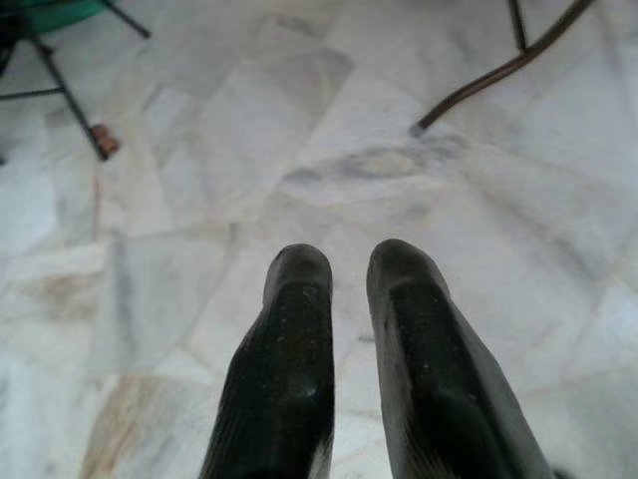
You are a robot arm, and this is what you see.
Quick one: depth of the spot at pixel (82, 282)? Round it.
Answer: 1.00 m
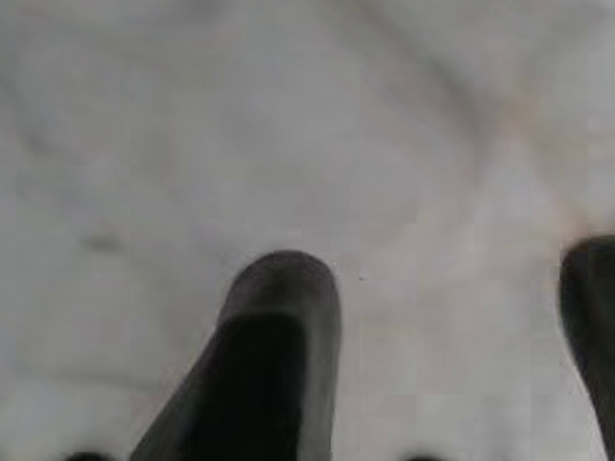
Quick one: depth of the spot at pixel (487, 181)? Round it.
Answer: 0.69 m
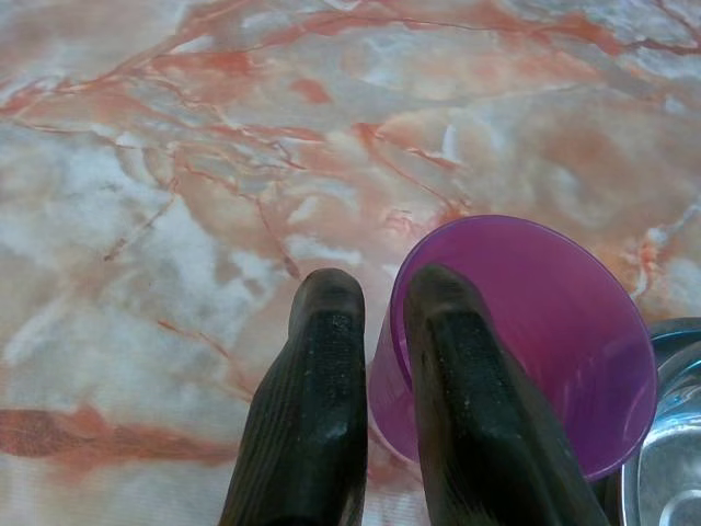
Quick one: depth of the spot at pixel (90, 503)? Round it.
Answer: 0.16 m
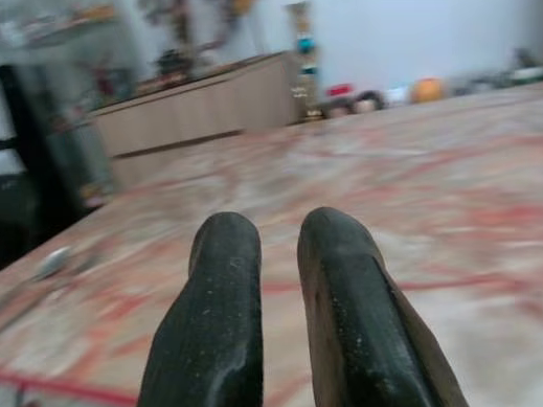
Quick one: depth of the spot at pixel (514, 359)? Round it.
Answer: 0.27 m
